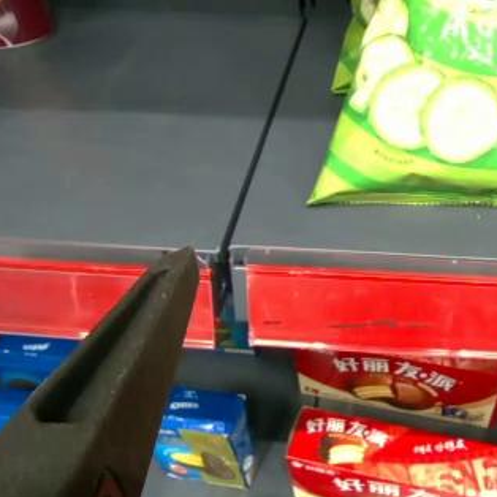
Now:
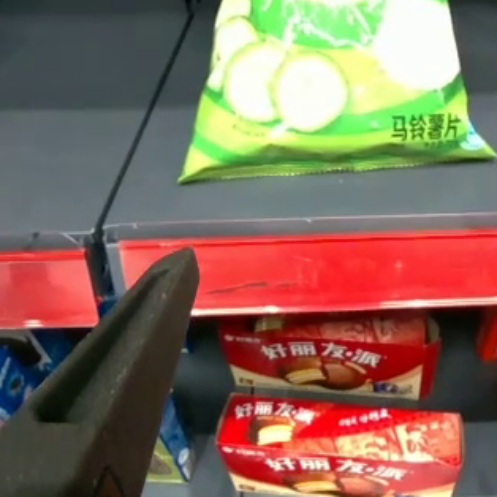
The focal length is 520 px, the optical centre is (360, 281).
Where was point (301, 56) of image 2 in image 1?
[458, 81]
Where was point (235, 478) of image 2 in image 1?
[297, 491]
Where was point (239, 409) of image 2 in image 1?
[311, 423]
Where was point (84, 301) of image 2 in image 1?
[204, 322]
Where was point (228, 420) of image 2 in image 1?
[299, 433]
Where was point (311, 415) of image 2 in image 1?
[384, 438]
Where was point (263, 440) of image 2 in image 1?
[334, 459]
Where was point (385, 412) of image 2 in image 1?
[461, 442]
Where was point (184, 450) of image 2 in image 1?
[249, 457]
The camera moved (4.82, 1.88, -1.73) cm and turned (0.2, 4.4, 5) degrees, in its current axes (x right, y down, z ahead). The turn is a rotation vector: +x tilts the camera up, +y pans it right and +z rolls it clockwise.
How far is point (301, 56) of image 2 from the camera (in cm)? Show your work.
In image 1: (458, 81)
Lens distortion: small
With the camera's turn undone = (458, 81) rotated by (-0.2, -4.4, -5) degrees = (400, 79)
Parallax in x = 400 − 301 = 99 px
Pixels from centre = 400 − 360 = 40 px
Depth = (focal length × move right − pixels from centre × move ahead) / parallax = (520 × 4.82 − 40 × (-1.73)) / 99 = (2506.4 − (-69.2)) / 99 = 2575.6 / 99 = 26.0 cm
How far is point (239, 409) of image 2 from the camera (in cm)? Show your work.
In image 1: (311, 423)
Lens distortion: small
With the camera's turn undone = (311, 423) rotated by (-0.2, -4.4, -5) degrees = (283, 432)
Parallax in x = 283 − 239 = 44 px
Pixels from centre = 283 − 360 = -77 px
Depth = (focal length × move right − pixels from centre × move ahead) / parallax = (520 × 4.82 − (-77) × (-1.73)) / 44 = (2506.4 − 133.21) / 44 = 2373.19 / 44 = 53.9 cm
